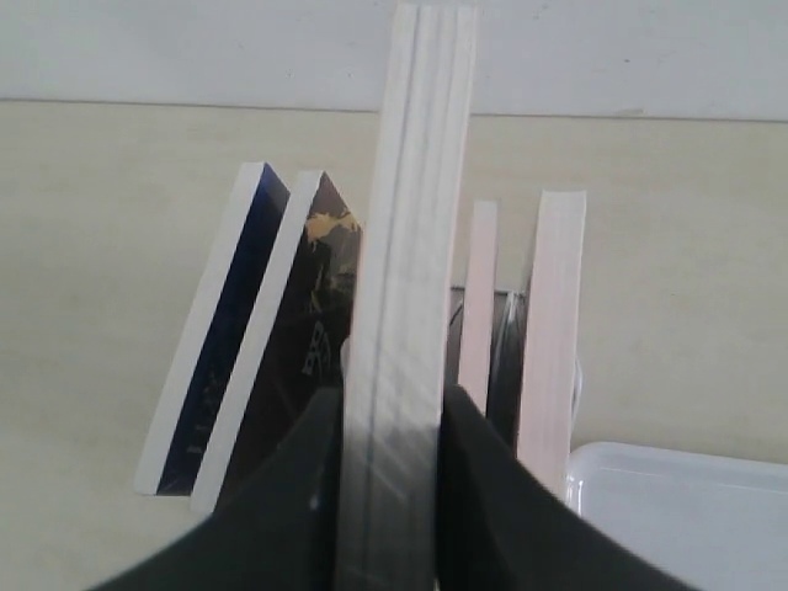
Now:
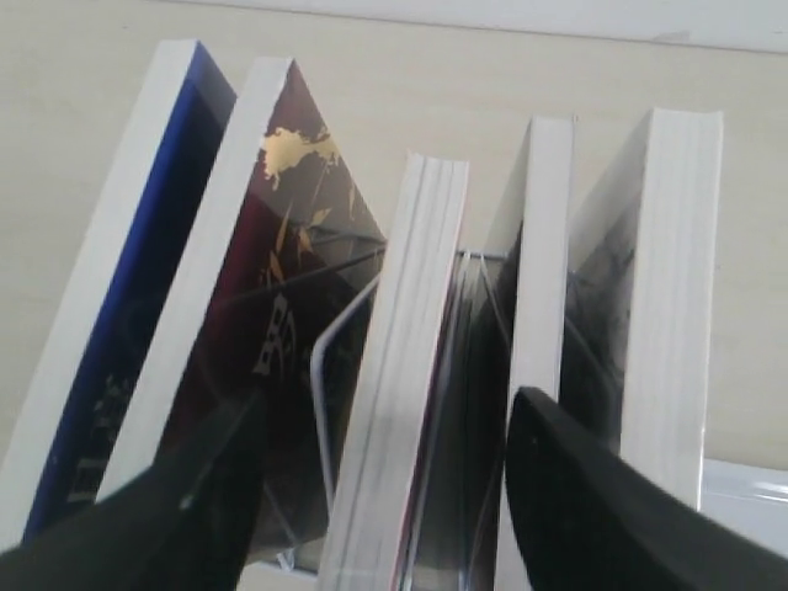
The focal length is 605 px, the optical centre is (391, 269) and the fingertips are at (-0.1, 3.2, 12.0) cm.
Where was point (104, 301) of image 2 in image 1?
[211, 322]
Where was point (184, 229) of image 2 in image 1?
[258, 278]
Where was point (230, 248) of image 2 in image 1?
[286, 289]
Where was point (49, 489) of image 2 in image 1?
[178, 444]
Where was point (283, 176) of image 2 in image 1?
[319, 242]
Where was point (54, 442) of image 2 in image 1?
[182, 412]
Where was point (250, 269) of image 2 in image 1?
[299, 302]
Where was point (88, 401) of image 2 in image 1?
[200, 387]
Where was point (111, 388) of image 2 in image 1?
[213, 380]
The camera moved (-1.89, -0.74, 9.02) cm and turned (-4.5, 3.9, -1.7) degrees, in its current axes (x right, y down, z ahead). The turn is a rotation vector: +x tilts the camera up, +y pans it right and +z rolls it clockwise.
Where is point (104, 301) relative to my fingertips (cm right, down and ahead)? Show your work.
Match in image 1: (211, 322)
Lens distortion: small
With the camera's turn undone = (211, 322) rotated by (4.5, -3.9, 1.7) degrees = (165, 269)
Shift in x = 165 − 104 = 61 px
Pixels from centre = 165 − 391 = -226 px
Depth = (focal length × move right − pixels from centre × move ahead) ÷ shift = (605 × (-1.89) − (-226) × 9.02) ÷ 61 = (-1143.45 − (-2038.52)) ÷ 61 = 895.07 ÷ 61 = 14.7 cm
Right of the camera = (x − centre x) × depth ÷ focal length = (104 − 391) × 14.7 ÷ 605 = -7.0 cm
Down from the camera = (y − centre y) × depth ÷ focal length = (301 − 269) × 14.7 ÷ 605 = 0.8 cm
From the fingertips = (right, down, depth) − fingertips = (-7.0, 0.8, 14.7) − (-0.1, 3.2, 12.0) = (-6.9, -2.4, 2.7) cm
Would closing now pinch that exact spot? no
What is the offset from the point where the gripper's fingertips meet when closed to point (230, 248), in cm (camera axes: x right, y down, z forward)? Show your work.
Match in image 1: (286, 289)
Lens distortion: small
With the camera's turn undone = (286, 289) rotated by (4.5, -3.9, 1.7) degrees = (243, 238)
Shift in x = 243 − 230 = 13 px
Pixels from centre = 243 − 391 = -148 px
Depth = (focal length × move right − pixels from centre × move ahead) ÷ shift = (605 × (-1.89) − (-148) × 9.02) ÷ 13 = (-1143.45 − (-1334.96)) ÷ 13 = 191.51 ÷ 13 = 14.7 cm
Right of the camera = (x − centre x) × depth ÷ focal length = (230 − 391) × 14.7 ÷ 605 = -3.9 cm
Down from the camera = (y − centre y) × depth ÷ focal length = (248 − 269) × 14.7 ÷ 605 = -0.5 cm
From the fingertips = (right, down, depth) − fingertips = (-3.9, -0.5, 14.7) − (-0.1, 3.2, 12.0) = (-3.8, -3.7, 2.7) cm
Would closing now pinch that exact spot? no
